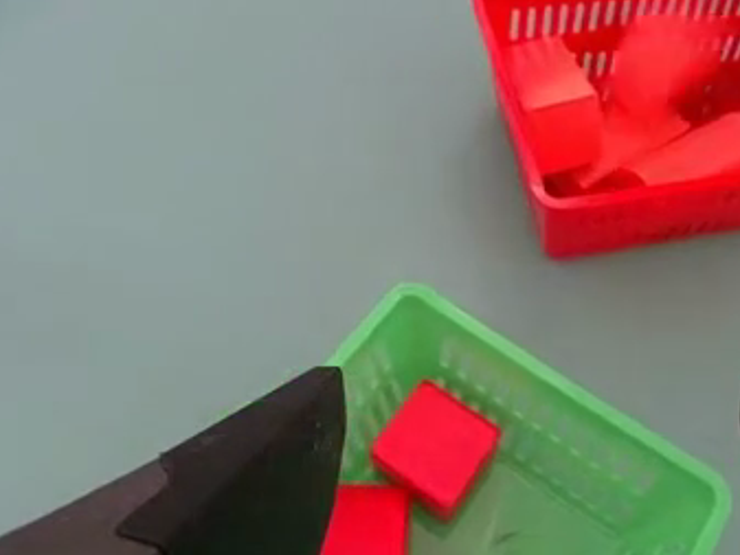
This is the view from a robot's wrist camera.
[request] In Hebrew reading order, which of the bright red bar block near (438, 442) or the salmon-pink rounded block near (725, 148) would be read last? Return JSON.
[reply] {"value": "the bright red bar block"}
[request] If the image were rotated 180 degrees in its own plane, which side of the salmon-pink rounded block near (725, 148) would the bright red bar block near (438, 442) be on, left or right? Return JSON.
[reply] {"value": "right"}
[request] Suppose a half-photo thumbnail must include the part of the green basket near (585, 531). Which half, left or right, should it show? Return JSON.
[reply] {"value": "right"}
